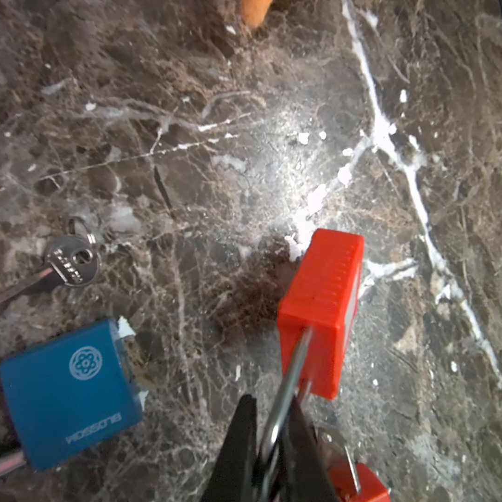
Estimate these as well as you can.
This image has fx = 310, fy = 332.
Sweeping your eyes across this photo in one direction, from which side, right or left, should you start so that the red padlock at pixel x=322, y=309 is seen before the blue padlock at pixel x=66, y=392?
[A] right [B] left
A
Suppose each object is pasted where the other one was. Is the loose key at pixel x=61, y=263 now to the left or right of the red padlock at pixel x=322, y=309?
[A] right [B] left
A
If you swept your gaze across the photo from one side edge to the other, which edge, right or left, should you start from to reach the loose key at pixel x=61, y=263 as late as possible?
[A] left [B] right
B
